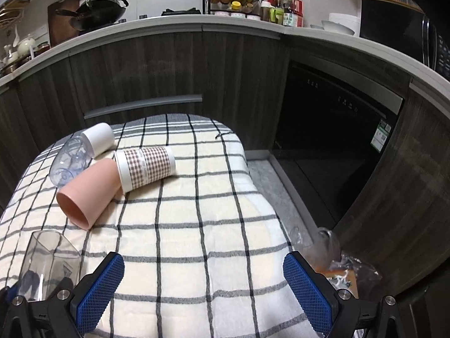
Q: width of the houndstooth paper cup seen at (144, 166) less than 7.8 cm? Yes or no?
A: Yes
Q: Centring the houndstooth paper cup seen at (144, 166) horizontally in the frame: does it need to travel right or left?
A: Right
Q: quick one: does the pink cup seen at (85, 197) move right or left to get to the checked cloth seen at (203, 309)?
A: Right
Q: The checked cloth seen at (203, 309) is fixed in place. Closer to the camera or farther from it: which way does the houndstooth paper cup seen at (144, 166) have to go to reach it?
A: Closer
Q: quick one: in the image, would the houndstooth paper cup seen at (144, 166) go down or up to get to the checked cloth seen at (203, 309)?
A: Down
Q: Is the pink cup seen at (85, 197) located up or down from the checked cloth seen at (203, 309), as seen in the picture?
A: Up
